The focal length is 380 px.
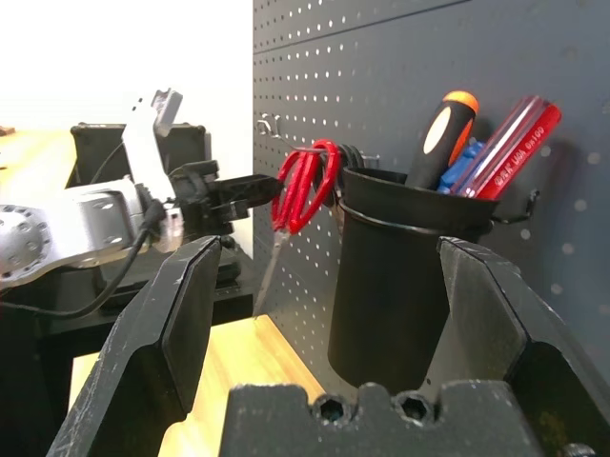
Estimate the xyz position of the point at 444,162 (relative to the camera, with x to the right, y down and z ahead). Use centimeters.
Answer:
(8.6, -3.8, 22.4)

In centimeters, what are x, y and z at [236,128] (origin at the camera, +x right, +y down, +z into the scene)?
(-20.8, -32.2, 123.9)

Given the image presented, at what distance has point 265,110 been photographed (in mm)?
557

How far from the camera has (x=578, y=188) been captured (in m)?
0.195

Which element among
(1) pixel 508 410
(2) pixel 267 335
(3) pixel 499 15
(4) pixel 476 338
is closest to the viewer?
(1) pixel 508 410

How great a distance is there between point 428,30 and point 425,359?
22.5 centimetres

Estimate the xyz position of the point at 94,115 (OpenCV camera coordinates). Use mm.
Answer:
(-742, -399, 1355)

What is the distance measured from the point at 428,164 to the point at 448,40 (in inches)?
3.86

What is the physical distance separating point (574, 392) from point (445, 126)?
0.599ft

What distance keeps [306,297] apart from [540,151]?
1.128 ft

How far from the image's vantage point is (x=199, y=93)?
138.4cm

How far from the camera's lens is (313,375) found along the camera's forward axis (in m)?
0.505

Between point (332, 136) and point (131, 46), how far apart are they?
1207 mm

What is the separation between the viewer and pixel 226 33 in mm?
1206

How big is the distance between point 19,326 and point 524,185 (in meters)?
0.670

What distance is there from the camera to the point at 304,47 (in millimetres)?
434

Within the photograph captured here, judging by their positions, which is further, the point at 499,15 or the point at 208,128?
the point at 208,128

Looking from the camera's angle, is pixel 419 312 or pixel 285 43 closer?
pixel 419 312

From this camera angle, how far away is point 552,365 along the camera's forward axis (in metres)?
0.074

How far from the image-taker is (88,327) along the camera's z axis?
777mm

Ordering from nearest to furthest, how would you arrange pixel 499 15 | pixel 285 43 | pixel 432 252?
pixel 432 252
pixel 499 15
pixel 285 43

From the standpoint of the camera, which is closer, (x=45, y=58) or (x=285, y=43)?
(x=285, y=43)

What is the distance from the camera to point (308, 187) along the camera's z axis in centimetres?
34.2
